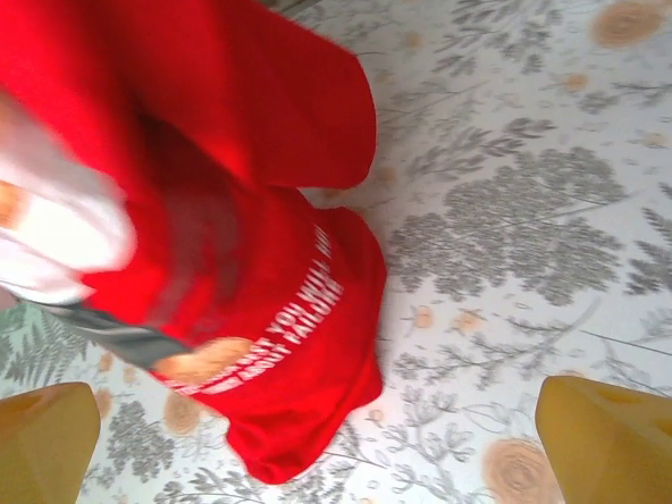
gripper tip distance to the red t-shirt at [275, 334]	14.2 cm
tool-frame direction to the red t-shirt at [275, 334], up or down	down
